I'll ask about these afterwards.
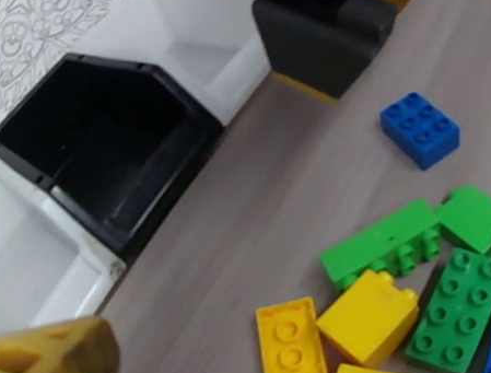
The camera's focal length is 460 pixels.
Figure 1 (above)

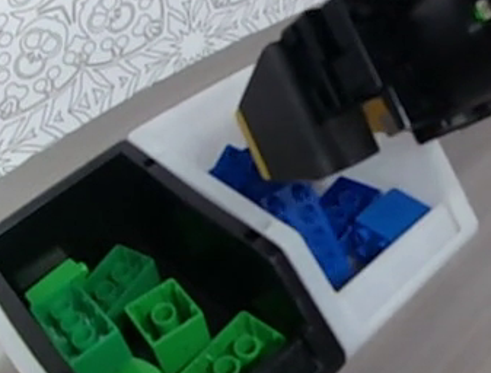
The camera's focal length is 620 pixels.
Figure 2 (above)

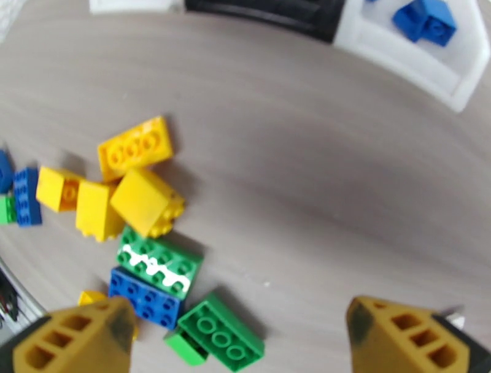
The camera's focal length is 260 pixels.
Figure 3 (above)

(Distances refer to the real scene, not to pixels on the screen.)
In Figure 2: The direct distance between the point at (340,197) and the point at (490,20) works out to 0.198 meters.
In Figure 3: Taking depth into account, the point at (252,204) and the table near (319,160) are 0.057 meters apart.
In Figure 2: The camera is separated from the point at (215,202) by 0.315 meters.
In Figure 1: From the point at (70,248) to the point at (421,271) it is 0.261 meters.
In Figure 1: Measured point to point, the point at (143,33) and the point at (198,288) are 0.284 meters apart.
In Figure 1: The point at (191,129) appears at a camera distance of 0.320 meters.
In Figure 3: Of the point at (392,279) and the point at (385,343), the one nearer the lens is the point at (385,343).
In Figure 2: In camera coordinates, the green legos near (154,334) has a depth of 0.314 meters.
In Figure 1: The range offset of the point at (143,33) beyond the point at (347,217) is 0.170 meters.
